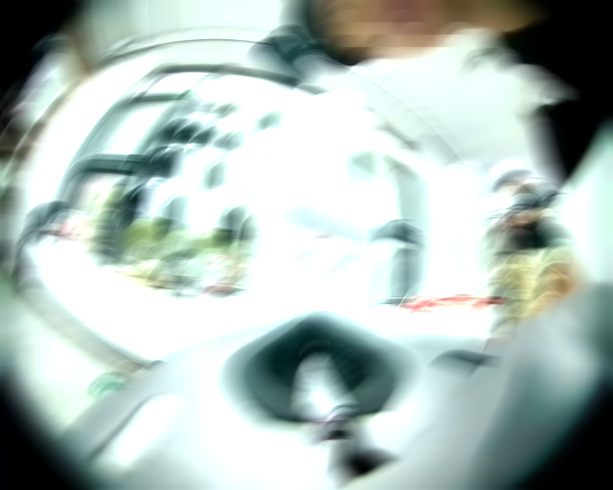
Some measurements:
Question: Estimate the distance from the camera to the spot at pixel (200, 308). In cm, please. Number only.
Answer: 49.1

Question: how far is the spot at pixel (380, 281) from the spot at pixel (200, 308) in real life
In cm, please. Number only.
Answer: 137.6

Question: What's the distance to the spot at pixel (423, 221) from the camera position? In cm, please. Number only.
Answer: 136.8

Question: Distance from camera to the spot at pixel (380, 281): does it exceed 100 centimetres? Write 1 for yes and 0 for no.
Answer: 1

